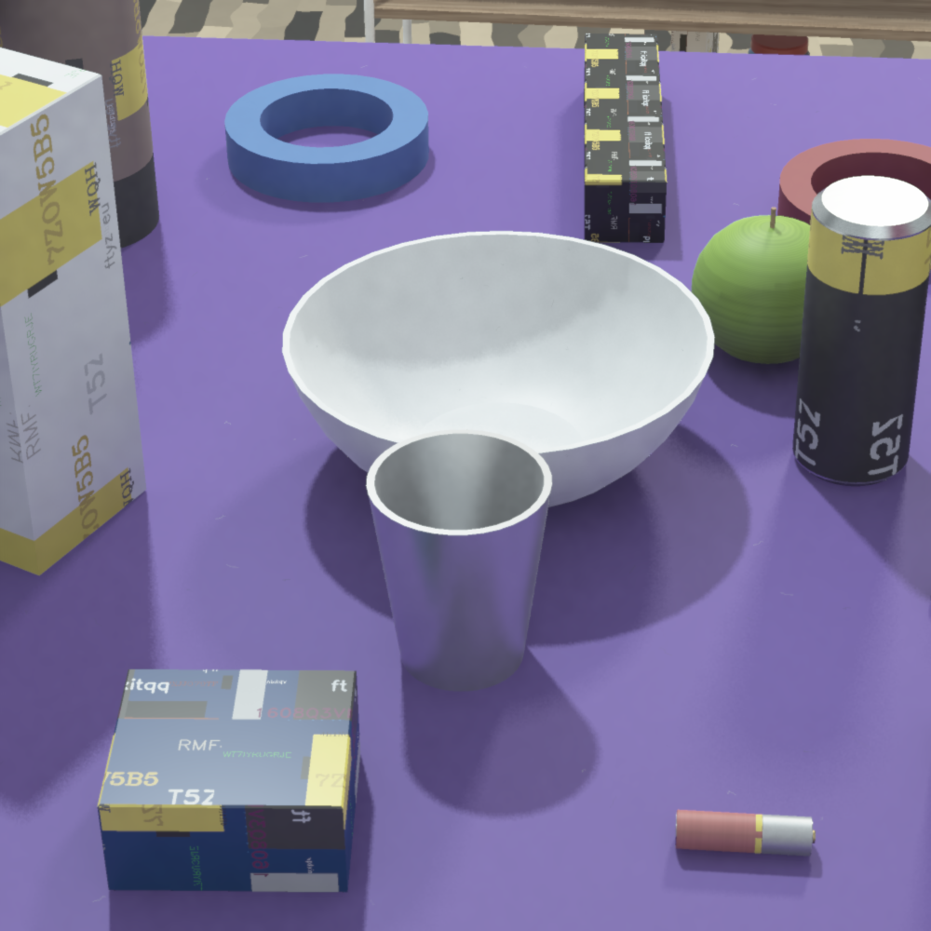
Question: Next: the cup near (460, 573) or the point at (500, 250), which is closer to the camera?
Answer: the cup near (460, 573)

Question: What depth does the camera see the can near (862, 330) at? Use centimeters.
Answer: about 101.1 cm

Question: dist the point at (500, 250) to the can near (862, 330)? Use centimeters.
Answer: about 19.9 cm

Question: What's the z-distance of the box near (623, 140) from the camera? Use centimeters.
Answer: about 127.1 cm

